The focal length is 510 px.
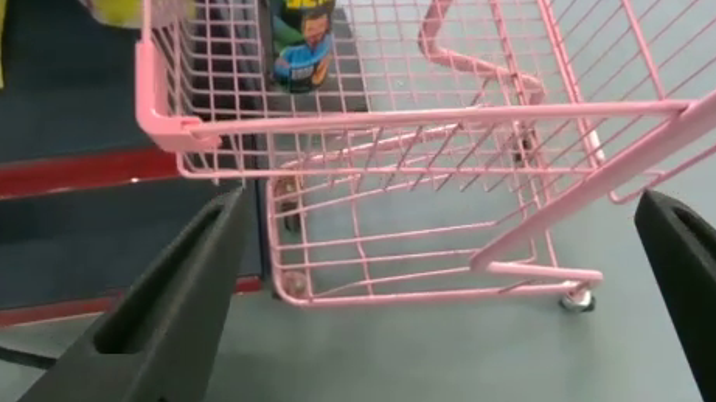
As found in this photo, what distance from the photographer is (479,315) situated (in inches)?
40.52

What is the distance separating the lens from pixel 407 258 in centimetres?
105.9

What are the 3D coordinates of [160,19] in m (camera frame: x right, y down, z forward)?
(-0.150, -0.138, 0.410)

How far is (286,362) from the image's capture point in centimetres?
100.7

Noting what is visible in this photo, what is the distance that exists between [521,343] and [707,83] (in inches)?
35.45

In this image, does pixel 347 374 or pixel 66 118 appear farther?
pixel 347 374

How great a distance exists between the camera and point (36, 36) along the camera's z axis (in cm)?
65.0

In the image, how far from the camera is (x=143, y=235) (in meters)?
0.959

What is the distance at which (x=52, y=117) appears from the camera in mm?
608

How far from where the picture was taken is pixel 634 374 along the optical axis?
3.246 feet

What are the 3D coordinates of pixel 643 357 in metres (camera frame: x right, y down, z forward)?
(0.595, 0.328, 1.000)

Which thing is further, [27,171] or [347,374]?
[347,374]

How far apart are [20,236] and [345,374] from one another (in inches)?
25.35

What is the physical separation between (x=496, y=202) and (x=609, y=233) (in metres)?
0.260

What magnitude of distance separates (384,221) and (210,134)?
30.35 inches

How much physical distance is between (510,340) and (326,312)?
14.97 inches

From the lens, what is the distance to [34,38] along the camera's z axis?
649 mm

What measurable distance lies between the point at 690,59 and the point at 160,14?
1405mm

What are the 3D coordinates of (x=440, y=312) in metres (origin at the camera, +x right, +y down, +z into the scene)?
(0.170, 0.233, 1.032)

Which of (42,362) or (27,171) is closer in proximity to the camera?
(27,171)

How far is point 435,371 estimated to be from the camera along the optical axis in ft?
3.272
